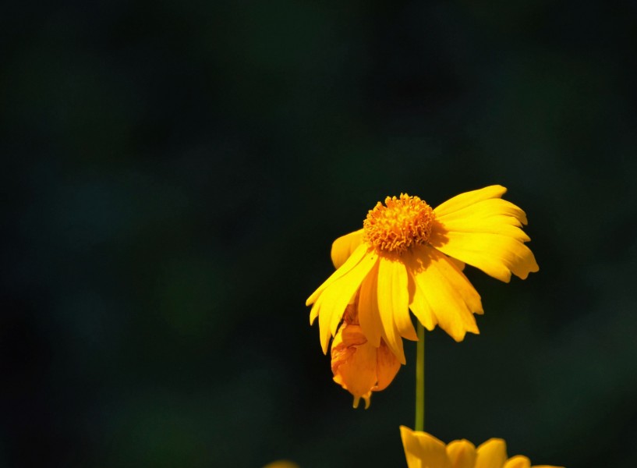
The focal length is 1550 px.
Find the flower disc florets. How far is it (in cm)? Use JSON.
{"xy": [398, 224], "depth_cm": 29.4}
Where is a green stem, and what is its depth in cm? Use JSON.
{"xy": [420, 379], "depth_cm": 25.2}
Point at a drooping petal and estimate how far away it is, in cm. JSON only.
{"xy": [394, 303], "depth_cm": 27.1}
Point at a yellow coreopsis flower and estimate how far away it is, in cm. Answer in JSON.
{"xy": [421, 265], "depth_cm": 28.5}
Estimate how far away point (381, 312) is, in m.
0.270
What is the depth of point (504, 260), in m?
0.269
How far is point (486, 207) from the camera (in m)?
0.292
